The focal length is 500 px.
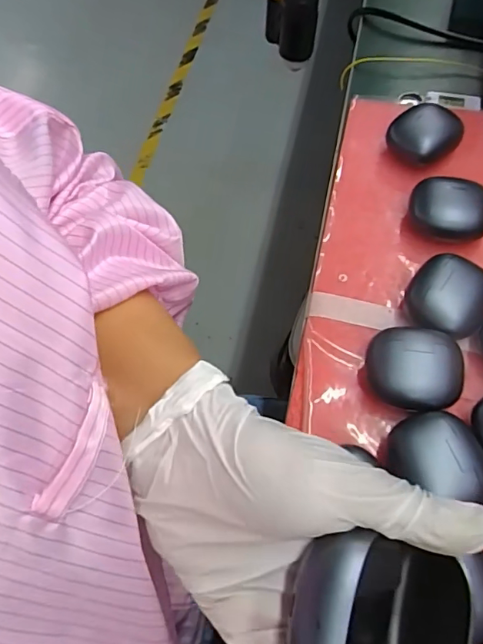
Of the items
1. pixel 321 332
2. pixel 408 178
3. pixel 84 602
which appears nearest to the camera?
pixel 84 602

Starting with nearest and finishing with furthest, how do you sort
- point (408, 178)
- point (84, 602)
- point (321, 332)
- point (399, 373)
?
point (84, 602) → point (399, 373) → point (321, 332) → point (408, 178)

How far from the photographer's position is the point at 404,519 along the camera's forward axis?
0.175 m

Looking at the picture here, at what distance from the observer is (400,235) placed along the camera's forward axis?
1.187ft

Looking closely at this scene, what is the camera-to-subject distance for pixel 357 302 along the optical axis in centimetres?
34.5

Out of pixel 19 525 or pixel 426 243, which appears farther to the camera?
pixel 426 243

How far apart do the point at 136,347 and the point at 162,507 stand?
0.069m

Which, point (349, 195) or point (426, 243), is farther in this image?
point (349, 195)

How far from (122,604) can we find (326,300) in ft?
0.751

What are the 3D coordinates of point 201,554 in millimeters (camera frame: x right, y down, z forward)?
(-14, 84, 184)

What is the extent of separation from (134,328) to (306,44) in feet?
1.292

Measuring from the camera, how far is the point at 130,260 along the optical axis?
256 millimetres

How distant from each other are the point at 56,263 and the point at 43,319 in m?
0.018

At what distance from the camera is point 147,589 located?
184 millimetres

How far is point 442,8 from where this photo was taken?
527mm

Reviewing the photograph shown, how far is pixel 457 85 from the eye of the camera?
18.07 inches

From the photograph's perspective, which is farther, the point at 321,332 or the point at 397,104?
the point at 397,104

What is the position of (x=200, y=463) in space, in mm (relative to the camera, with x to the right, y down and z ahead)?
(-14, 50, 179)

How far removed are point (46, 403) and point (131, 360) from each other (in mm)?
60

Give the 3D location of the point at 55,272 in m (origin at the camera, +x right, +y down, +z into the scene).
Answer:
(-0.057, -0.015, 0.154)

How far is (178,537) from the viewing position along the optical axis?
184mm

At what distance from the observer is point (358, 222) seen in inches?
14.68

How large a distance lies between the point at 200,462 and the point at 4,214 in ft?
0.339
